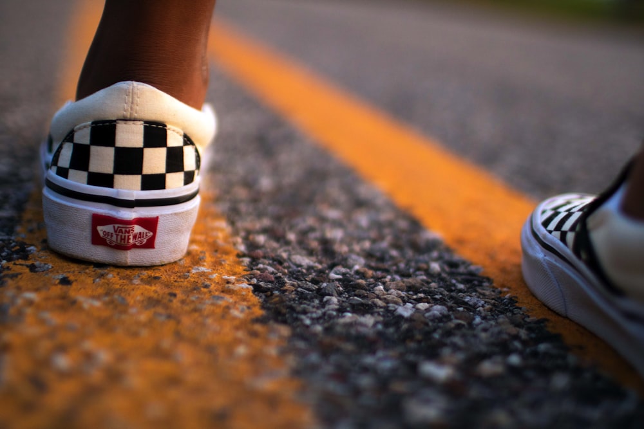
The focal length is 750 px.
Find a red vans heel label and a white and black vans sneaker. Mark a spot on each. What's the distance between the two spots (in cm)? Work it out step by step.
Red vans heel label: pixel (123, 232), depth: about 35.7 cm
White and black vans sneaker: pixel (124, 175), depth: about 35.4 cm
Gap in the image plane: about 2.7 cm
Depth gap = 35.7 - 35.4 = 0.3 cm
Straight-line distance = sqrt(gap in the image plane^2 + depth gap^2) = sqrt(2.7^2 + 0.3^2) = 2.7 cm
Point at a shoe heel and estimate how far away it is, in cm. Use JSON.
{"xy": [118, 231], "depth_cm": 35.7}
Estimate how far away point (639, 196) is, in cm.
30.7
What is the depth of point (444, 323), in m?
0.347
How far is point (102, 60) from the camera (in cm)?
37.1
